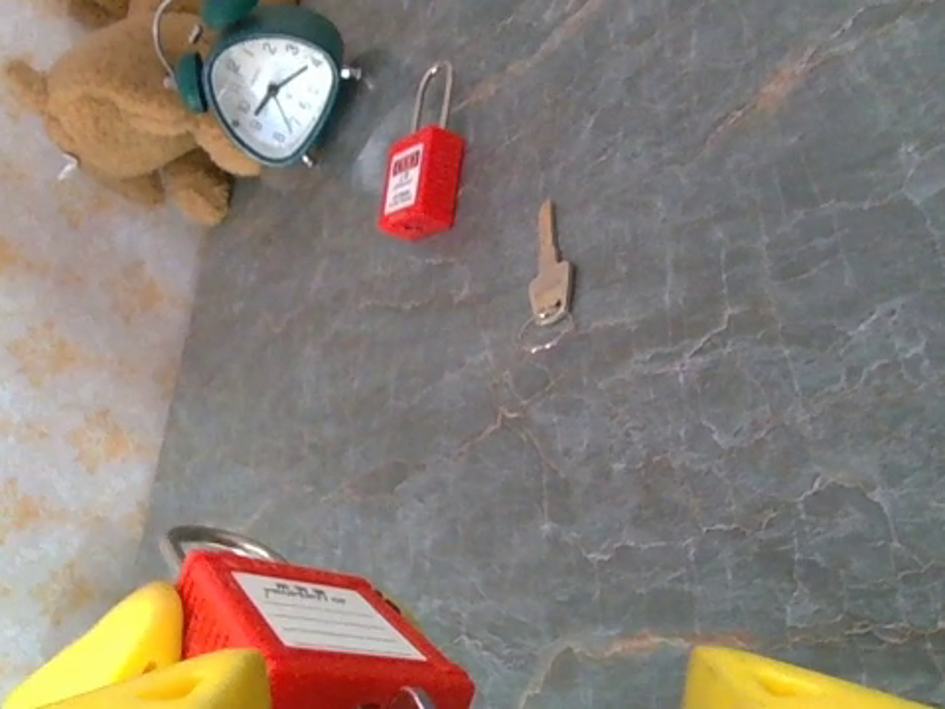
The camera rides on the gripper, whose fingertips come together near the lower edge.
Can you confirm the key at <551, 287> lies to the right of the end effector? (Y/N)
Y

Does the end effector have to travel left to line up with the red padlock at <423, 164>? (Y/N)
Y

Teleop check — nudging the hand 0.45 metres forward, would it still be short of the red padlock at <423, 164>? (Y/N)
N

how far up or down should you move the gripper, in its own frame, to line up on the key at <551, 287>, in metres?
down 0.02 metres

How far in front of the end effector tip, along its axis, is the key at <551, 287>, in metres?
0.22 metres

